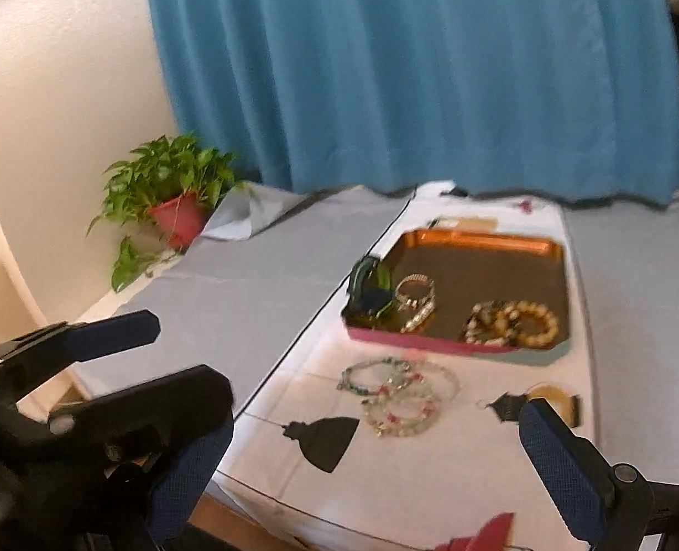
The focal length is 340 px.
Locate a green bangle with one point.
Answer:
[371,288]

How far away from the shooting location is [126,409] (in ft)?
0.22

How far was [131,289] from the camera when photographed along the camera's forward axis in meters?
0.73

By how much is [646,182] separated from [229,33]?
38.74 inches

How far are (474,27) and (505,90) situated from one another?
0.446 ft

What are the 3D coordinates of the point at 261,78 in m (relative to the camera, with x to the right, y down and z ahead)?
(-0.204, -0.491, 0.732)

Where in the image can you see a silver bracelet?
(416, 296)

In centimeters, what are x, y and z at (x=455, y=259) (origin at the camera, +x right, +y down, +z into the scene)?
(16.7, -2.5, 47.3)

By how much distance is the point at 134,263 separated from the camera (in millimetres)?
787

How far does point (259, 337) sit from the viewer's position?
0.42 meters

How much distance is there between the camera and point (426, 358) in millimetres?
317

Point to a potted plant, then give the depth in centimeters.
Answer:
(175, 197), 76.5 centimeters

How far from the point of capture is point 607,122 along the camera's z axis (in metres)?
0.41

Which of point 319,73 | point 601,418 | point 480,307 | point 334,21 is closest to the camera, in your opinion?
point 601,418

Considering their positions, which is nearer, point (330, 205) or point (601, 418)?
point (601, 418)

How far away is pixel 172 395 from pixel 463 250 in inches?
18.90

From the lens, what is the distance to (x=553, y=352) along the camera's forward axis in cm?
25.8

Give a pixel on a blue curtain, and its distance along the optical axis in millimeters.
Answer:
[401, 53], 598 millimeters

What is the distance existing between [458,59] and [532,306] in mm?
466

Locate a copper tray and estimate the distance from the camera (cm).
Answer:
(484,245), 48.7 cm

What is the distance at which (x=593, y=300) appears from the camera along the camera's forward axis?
315 mm

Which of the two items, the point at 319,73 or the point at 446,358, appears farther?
the point at 319,73
